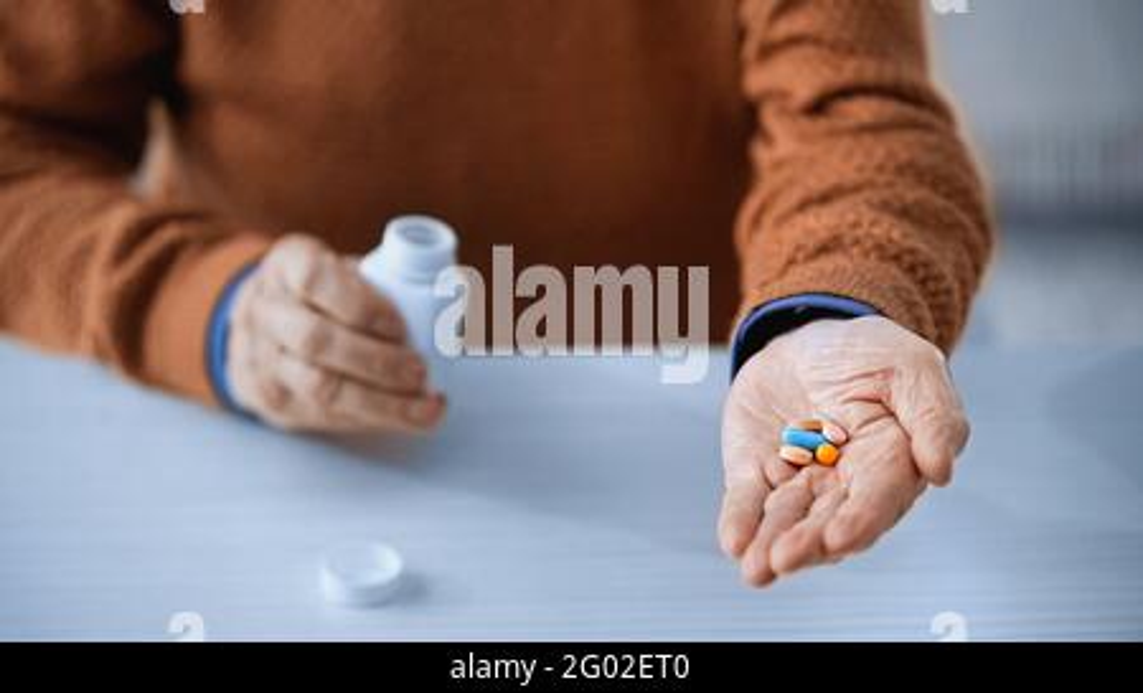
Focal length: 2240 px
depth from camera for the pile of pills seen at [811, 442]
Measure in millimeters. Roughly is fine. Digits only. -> 961
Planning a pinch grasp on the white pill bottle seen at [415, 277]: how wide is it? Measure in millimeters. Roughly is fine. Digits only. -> 44
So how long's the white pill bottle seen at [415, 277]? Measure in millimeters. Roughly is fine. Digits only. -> 85
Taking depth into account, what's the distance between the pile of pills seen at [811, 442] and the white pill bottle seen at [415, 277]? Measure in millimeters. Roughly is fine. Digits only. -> 250
